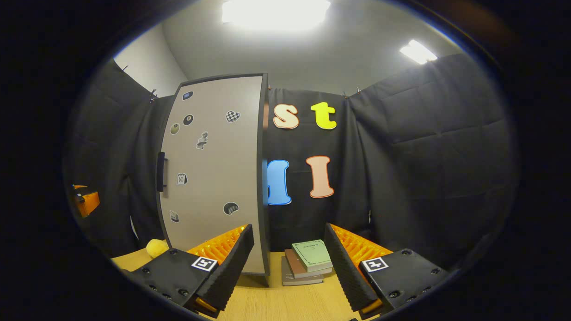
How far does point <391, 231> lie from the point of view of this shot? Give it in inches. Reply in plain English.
The depth of point <391, 231> is 22.1 inches.
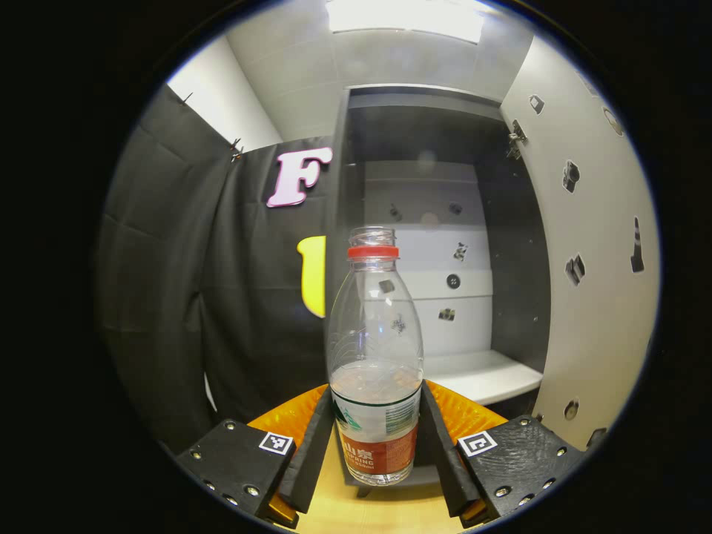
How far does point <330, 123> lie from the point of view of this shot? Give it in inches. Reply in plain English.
The depth of point <330, 123> is 91.4 inches.
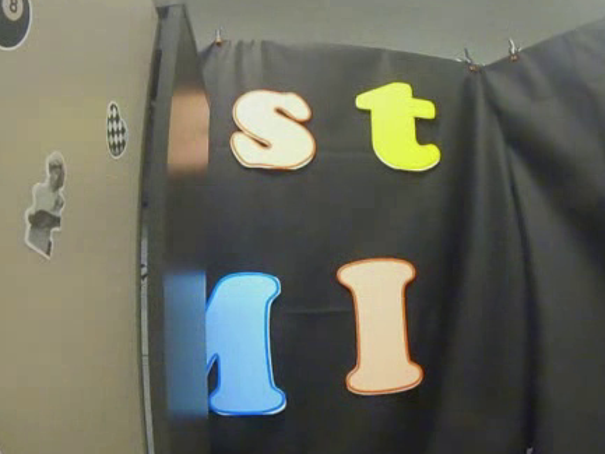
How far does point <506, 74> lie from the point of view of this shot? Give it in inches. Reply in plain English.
The depth of point <506, 74> is 36.1 inches.
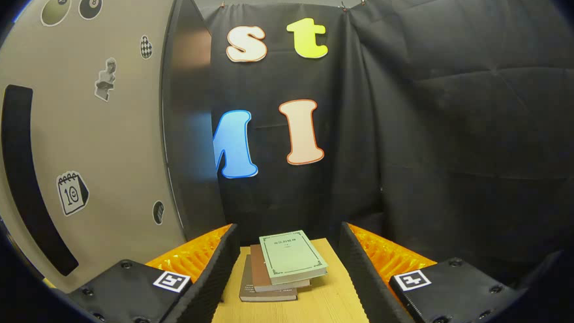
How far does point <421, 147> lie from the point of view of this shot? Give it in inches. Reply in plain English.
The depth of point <421, 147> is 23.2 inches.
